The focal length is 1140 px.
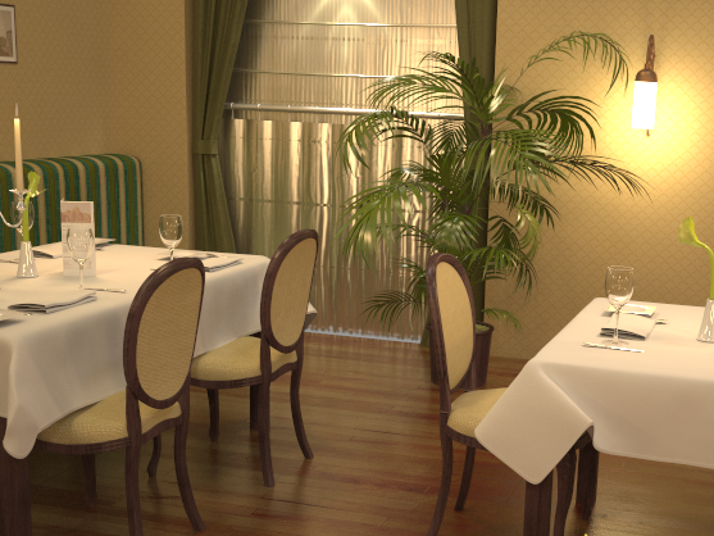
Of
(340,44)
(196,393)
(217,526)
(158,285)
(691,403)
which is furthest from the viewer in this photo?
(340,44)

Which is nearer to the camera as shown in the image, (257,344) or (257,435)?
(257,344)

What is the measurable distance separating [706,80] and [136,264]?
3.09 meters

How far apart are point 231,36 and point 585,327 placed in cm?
383

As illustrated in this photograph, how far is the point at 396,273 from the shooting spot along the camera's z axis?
6.79 metres

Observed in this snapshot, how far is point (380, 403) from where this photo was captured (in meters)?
5.44

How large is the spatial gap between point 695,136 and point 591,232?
748mm

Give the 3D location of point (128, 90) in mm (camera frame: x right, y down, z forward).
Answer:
(-1352, -1052, 7061)

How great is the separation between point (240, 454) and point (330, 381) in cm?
124

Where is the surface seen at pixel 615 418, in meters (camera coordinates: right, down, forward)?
(0.71, 0.41, 3.05)

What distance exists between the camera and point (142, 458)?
181 inches

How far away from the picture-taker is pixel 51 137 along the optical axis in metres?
6.55

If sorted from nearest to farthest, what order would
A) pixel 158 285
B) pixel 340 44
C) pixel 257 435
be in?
pixel 158 285 → pixel 257 435 → pixel 340 44

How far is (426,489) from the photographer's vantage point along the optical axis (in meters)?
4.26

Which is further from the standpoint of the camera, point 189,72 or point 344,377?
point 189,72

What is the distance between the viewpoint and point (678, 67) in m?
5.88

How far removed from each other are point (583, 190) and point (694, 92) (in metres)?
0.77

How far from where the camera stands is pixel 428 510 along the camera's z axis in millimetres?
4036

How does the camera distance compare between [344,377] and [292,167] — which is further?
[292,167]

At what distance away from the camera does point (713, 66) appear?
229 inches

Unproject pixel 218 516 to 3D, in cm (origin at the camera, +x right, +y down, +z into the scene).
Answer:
(-48, 87, 398)

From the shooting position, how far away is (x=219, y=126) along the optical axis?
696 centimetres

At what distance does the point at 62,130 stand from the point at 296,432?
286 centimetres
